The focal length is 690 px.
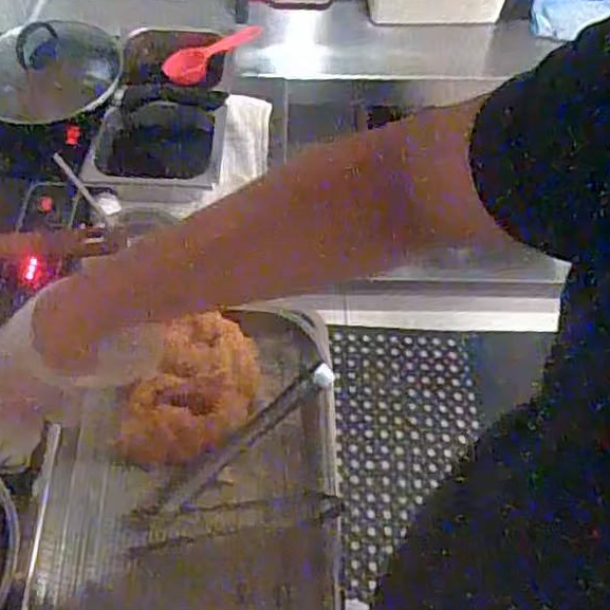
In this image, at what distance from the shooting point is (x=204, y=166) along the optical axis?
3.267 ft

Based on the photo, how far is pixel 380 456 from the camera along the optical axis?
730 millimetres

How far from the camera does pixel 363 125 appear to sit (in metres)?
1.138

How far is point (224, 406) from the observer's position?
71.9 cm

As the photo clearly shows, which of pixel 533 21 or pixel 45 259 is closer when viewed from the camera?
pixel 45 259

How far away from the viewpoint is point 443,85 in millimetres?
1121

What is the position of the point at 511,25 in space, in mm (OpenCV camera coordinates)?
(347, -472, 1159)

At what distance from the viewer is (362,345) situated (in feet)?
2.615

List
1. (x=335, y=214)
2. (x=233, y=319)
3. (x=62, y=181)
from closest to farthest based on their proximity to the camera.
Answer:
(x=233, y=319)
(x=62, y=181)
(x=335, y=214)

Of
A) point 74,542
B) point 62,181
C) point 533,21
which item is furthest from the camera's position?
point 533,21

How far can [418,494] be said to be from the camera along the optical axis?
0.707m

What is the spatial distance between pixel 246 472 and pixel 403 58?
837mm

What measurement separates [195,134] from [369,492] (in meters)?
0.547

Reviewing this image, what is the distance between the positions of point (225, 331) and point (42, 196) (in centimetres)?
32.4

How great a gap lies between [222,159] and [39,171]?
0.852 ft

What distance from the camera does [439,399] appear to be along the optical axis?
77.0cm

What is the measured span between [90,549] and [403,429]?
0.335 meters

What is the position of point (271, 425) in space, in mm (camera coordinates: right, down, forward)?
(-35, 120, 716)

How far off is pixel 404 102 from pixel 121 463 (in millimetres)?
744

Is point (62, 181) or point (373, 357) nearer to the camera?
point (373, 357)

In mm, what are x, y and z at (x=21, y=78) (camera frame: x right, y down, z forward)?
(-400, -319, 933)

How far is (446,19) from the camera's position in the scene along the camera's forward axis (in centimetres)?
118.3
